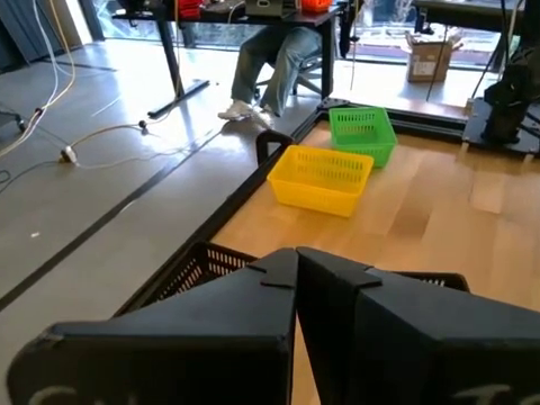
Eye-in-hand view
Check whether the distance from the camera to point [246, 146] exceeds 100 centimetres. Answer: yes
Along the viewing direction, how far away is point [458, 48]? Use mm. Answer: About 3052 millimetres from the camera.
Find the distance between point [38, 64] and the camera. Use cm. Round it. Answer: Around 471 centimetres.
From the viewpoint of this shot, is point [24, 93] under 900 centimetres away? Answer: yes
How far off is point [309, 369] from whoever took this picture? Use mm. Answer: 412 millimetres.
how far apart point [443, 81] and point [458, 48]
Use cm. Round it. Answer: About 29 centimetres.
